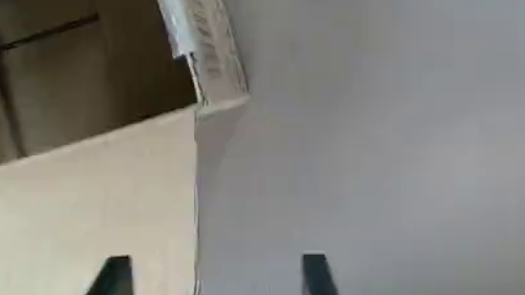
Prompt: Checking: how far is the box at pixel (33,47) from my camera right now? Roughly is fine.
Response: 498 mm

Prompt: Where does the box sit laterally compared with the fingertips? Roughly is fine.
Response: 205 mm to the left

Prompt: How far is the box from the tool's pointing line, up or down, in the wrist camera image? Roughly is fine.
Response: 61 mm up

